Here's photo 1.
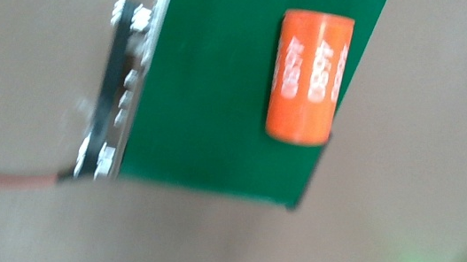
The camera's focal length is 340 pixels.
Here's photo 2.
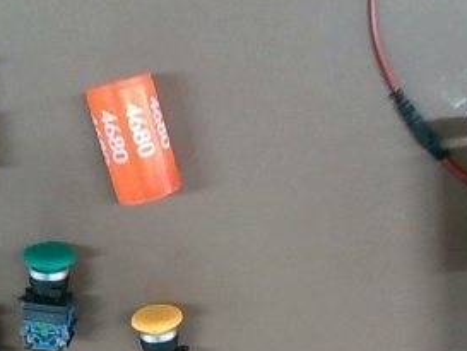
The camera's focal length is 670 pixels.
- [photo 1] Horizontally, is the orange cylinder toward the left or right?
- right
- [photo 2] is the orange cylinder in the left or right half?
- left
